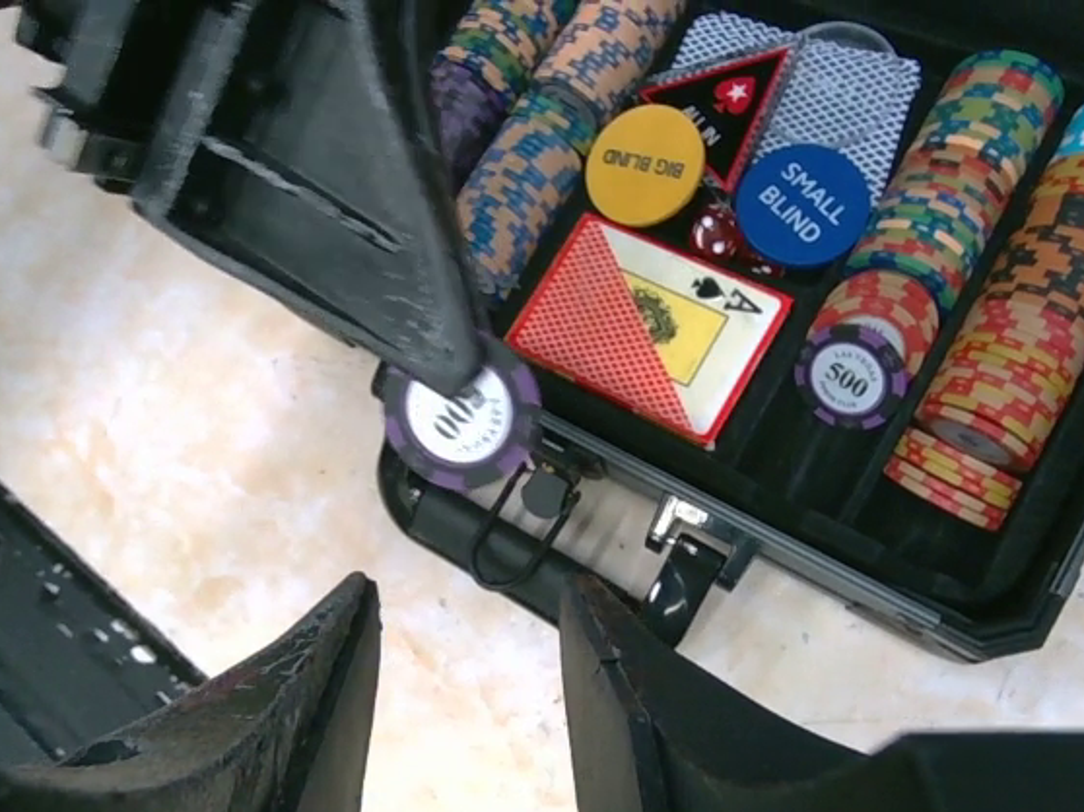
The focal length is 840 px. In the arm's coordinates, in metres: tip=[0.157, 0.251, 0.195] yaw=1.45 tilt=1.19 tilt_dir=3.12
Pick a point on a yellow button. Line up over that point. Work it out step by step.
Yellow button: pixel (647, 156)
Where the gripper would land: (598, 671)
Offset right in the image ~ 0.032 m
Offset up in the image ~ 0.193 m
Image right, in the arm's axes = (cos(yaw), sin(yaw)) = (cos(1.45), sin(1.45)) = (0.121, 0.993)
Image up, in the arm's axes = (-sin(yaw), cos(yaw)) = (-0.993, 0.121)
Move = offset right * image right + offset up * image up = 0.032 * (0.121, 0.993) + 0.193 * (-0.993, 0.121) = (-0.188, 0.055) m
New position = tip + move = (0.157, 0.251) + (-0.188, 0.055) = (-0.031, 0.306) m
Distance to move = sqrt((-0.188)**2 + 0.055**2) = 0.196 m
Already lined up (within 0.02 m)? 0.196 >= 0.02, so no
